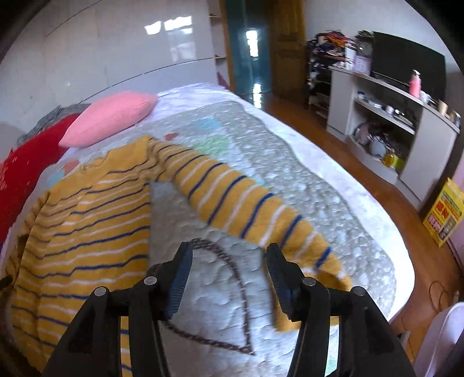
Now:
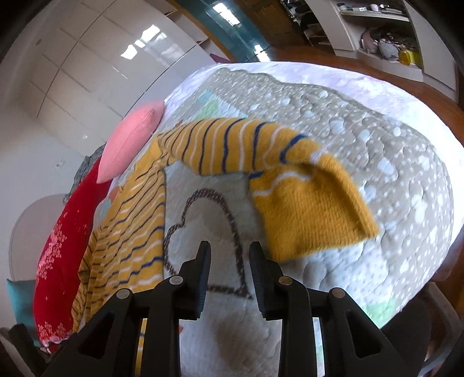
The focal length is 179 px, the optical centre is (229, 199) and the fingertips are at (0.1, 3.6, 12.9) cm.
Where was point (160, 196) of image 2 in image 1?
[144, 217]
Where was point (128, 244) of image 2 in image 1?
[89, 252]
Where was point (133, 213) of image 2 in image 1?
[97, 213]
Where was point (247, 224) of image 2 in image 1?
[258, 295]
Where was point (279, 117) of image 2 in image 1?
[295, 203]
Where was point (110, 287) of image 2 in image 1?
[53, 289]
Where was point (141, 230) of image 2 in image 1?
[112, 245]
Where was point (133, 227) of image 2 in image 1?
[98, 233]
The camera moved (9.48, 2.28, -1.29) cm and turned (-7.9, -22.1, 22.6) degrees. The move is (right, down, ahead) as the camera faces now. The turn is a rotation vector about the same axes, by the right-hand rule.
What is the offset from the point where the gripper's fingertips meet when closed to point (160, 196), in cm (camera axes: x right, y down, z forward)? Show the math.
In image 1: (144, 217)
Lens distortion: small
With the camera's turn undone = (144, 217) rotated by (7.9, 22.1, -22.6) degrees = (225, 207)
Shift in x = 225 − 160 = 65 px
Pixels from centre = 225 − 229 = -4 px
Depth = (focal length × move right − pixels from centre × move ahead) / shift = (179 × 9.48 − (-4) × (-1.29)) / 65 = (1696.92 − 5.16) / 65 = 1691.76 / 65 = 26.0 cm
Right of the camera ≈ -10.6 cm
Down from the camera ≈ -0.5 cm
From the fingertips = (right, down, depth) − fingertips = (-10.6, -0.5, 26.0) − (0.1, 3.6, 12.9) = (-10.7, -4.1, 13.1) cm
Between the fingers? no
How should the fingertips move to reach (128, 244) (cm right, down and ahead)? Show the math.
In image 1: (89, 252)
Lens distortion: too large to triangulate
Depth ≈ 26.2 cm
Right of the camera ≈ -17.2 cm
Down from the camera ≈ 7.6 cm
From the fingertips = (right, down, depth) − fingertips = (-17.2, 7.6, 26.2) − (0.1, 3.6, 12.9) = (-17.3, 4.0, 13.3) cm
Between the fingers? no
